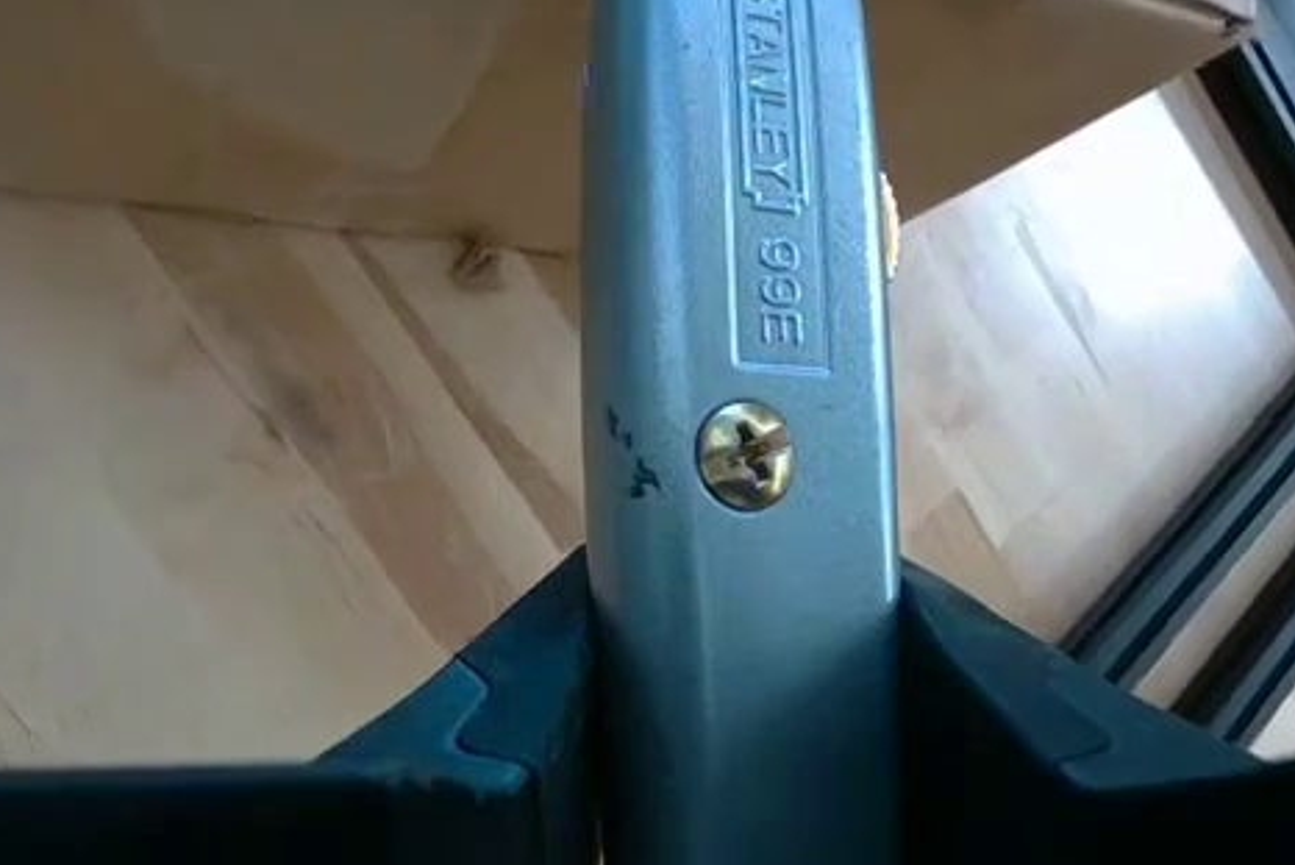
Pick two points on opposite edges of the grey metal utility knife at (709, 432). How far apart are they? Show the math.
Physical size ≈ 2.9 cm
Endpoints: (585, 438), (891, 425)
Size in the image = sqrt((891 - 585)^2 + (438 - 425)^2) = 306 px
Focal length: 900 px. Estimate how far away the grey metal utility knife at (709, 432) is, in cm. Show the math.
Distance from the camera = focal length * physical size / size in the image = 900 * 2.9 / 306 = 8.5 cm
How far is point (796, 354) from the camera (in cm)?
8.5
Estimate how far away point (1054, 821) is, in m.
0.061
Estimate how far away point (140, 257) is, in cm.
23.8
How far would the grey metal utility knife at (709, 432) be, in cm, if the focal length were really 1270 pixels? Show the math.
Distance from the camera = focal length * physical size / size in the image = 1270 * 2.9 / 306 = 12.0 cm
